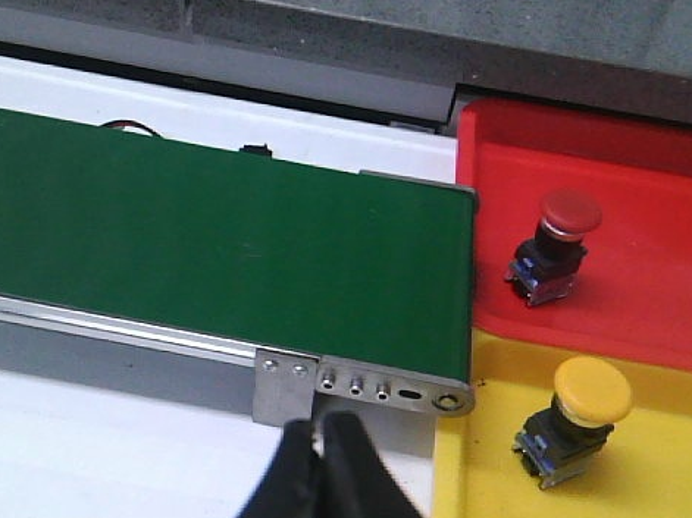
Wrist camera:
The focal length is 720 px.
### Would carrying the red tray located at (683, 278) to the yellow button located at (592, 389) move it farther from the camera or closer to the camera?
closer

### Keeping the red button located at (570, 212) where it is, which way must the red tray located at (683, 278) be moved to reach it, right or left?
left

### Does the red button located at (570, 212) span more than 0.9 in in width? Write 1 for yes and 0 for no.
1

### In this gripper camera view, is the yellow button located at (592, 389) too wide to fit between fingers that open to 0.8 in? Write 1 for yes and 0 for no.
1

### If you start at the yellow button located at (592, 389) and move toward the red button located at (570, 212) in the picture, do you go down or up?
up

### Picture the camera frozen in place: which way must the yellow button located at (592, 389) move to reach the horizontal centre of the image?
left

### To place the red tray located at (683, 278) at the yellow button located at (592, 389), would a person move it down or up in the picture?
down

